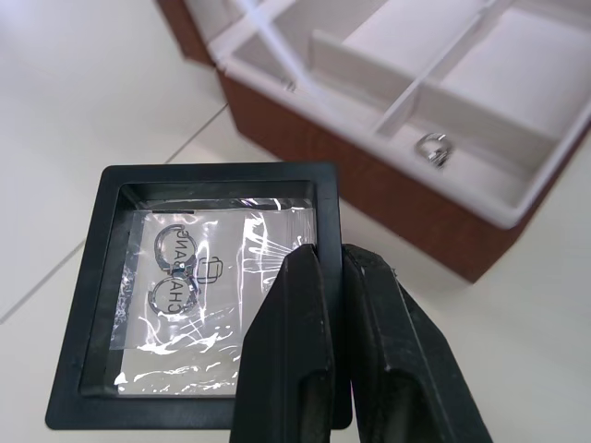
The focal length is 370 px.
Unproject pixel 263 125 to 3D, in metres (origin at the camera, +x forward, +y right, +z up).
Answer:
(0.200, -0.018, 0.053)

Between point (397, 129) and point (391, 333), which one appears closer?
point (391, 333)

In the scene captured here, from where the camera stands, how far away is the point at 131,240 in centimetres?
11.0

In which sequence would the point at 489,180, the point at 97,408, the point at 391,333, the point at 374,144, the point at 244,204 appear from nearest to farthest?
the point at 391,333 → the point at 97,408 → the point at 244,204 → the point at 374,144 → the point at 489,180

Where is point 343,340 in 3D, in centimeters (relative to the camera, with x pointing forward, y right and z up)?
(8.3, 1.1, -2.7)

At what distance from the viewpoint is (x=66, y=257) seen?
218 millimetres

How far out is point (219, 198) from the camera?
0.115m

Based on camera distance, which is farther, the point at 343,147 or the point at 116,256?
the point at 343,147

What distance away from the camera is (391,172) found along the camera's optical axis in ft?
0.511

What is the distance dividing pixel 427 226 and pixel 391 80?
114mm

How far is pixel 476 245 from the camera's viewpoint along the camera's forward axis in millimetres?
153

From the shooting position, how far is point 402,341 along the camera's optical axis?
0.202ft

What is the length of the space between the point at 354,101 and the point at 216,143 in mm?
99

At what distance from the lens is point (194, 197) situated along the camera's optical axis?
4.51 inches

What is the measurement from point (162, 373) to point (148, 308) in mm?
18

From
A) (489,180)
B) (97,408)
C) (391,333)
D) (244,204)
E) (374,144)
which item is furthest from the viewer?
(489,180)

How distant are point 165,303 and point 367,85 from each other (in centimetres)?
20.1

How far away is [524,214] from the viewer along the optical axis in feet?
0.458

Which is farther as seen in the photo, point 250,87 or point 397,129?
point 397,129

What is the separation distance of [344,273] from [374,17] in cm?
26.8

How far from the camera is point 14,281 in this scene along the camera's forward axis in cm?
21.4

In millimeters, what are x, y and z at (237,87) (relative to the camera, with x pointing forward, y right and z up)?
(190, -31, 71)

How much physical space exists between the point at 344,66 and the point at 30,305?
9.64 inches
